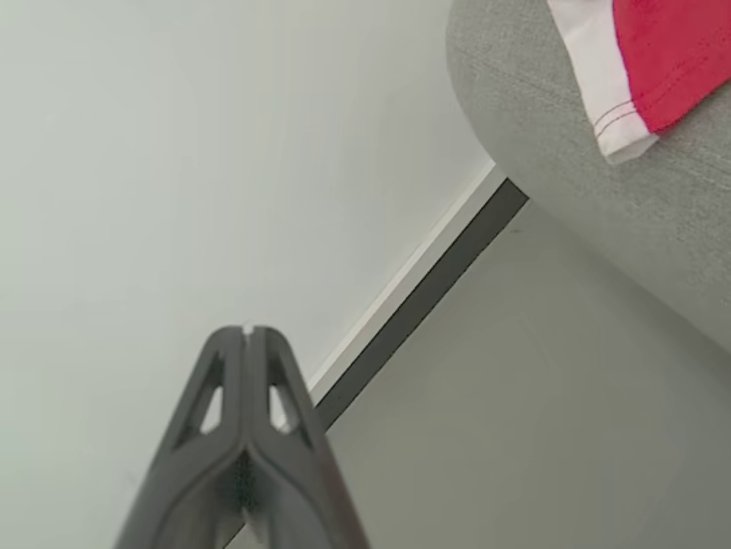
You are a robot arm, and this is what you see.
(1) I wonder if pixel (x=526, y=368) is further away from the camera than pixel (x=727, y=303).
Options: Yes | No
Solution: Yes
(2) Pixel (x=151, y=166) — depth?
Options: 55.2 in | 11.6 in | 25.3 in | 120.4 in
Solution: 25.3 in
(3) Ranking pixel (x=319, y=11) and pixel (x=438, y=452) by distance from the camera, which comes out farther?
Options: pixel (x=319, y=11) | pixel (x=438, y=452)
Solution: pixel (x=438, y=452)
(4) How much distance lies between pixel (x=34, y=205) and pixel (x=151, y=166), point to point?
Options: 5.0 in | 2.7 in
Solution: 5.0 in
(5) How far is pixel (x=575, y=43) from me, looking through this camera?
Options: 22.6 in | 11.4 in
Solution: 11.4 in
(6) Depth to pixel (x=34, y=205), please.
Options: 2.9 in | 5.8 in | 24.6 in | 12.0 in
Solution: 24.6 in
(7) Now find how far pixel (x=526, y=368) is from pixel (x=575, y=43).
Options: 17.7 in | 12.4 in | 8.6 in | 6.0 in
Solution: 17.7 in
